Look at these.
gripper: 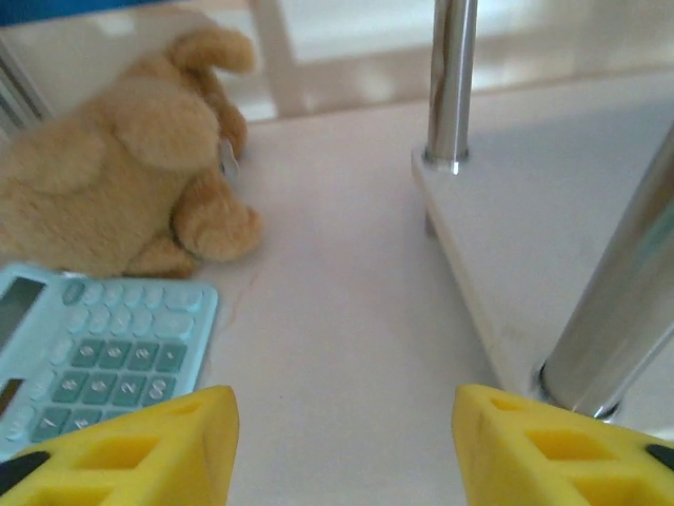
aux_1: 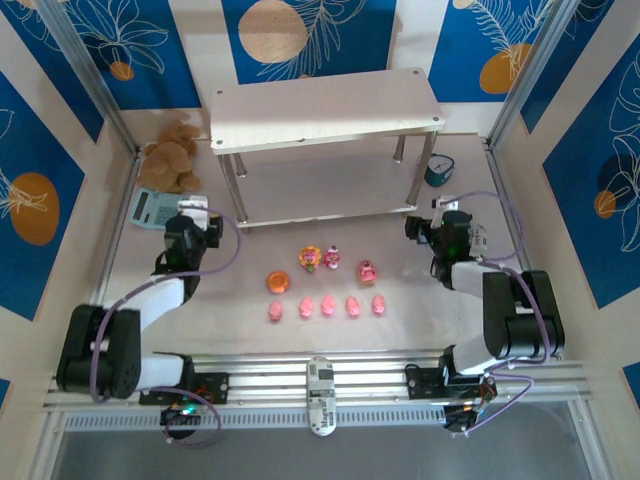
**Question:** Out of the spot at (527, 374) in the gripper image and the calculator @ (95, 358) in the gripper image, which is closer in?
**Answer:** spot at (527, 374) in the gripper image

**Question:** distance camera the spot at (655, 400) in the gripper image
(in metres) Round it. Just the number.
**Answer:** 0.15

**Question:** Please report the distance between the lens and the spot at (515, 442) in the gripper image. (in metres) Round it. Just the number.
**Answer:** 0.07

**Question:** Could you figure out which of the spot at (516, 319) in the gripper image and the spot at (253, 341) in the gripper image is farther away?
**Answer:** spot at (253, 341) in the gripper image

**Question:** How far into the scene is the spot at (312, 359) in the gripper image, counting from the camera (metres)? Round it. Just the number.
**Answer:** 0.25

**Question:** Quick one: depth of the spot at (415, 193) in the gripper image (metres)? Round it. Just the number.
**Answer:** 0.34

